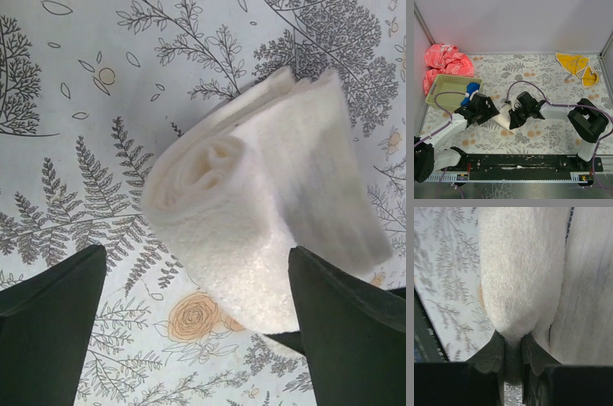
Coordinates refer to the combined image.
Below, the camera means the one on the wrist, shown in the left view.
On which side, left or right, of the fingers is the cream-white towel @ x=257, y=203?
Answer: Should be right.
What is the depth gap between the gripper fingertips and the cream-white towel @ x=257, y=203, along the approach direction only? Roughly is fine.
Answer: About 2cm, forward only.
